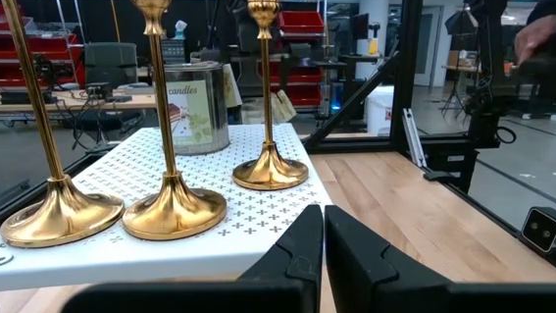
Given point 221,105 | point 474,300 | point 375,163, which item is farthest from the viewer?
point 375,163

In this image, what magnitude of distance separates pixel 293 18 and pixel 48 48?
9.347 ft

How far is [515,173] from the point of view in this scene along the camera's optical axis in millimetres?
2690

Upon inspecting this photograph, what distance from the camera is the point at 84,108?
191.0cm

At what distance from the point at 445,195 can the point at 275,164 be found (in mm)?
409

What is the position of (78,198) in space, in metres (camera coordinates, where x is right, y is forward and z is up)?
(-0.127, 0.208, -0.027)

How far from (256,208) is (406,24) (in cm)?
64.7

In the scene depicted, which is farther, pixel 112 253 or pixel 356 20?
pixel 356 20

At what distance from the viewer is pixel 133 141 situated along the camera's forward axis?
1.301 feet

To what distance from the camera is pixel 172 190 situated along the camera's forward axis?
0.203 metres

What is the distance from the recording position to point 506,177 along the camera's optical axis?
2605mm

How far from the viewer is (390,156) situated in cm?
75.1

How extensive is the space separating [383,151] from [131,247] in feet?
2.287

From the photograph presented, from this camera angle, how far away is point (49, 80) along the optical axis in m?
2.498

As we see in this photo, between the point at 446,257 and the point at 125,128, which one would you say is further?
the point at 125,128

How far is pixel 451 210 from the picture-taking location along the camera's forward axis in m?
0.493

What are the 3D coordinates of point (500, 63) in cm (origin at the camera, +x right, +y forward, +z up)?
(51.9, 71.3, 21.7)

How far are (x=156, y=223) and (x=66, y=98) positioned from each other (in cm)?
233.3

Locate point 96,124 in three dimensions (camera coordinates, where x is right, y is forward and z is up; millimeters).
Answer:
(-1400, 2528, 248)

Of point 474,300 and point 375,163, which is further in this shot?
point 375,163

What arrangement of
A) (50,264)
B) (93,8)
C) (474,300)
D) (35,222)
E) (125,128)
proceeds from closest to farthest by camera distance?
(474,300) < (50,264) < (35,222) < (125,128) < (93,8)

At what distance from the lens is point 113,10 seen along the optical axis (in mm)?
3789

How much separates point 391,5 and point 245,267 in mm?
4728
